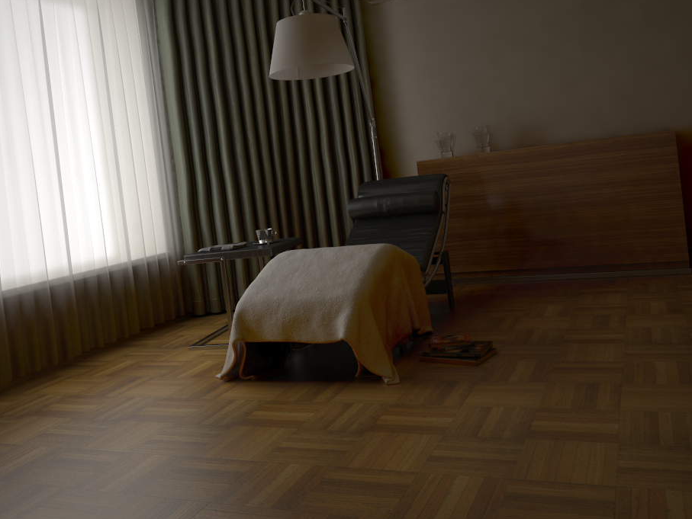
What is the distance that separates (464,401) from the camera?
8.14ft

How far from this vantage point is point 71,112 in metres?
3.79

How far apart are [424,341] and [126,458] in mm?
1530

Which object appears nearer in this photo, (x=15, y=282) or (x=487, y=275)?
(x=15, y=282)

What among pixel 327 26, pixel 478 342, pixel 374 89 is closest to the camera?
pixel 478 342

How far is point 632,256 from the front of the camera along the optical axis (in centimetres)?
428

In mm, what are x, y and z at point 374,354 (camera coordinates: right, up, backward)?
(116, -382, -2806)

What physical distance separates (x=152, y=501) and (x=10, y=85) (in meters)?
2.47

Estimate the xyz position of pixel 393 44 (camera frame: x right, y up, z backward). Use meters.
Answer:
(0.37, 1.68, -5.11)

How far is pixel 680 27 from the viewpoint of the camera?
4.32 metres

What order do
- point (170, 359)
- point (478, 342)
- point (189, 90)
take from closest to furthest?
point (478, 342)
point (170, 359)
point (189, 90)

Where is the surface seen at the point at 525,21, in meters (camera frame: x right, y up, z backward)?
(1.30, 1.71, -4.70)

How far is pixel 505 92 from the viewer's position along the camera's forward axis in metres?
4.84

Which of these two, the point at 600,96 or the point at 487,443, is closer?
the point at 487,443

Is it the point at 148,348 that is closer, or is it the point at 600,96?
the point at 148,348

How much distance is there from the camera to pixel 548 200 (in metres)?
4.43

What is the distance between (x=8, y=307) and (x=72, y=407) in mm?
785

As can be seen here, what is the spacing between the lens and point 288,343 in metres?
3.32

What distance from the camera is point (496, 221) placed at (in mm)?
4587

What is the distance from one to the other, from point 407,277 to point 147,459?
1.50 metres

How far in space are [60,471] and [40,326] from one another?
1508 mm

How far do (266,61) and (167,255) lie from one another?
5.04 feet

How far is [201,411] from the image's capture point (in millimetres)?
2722
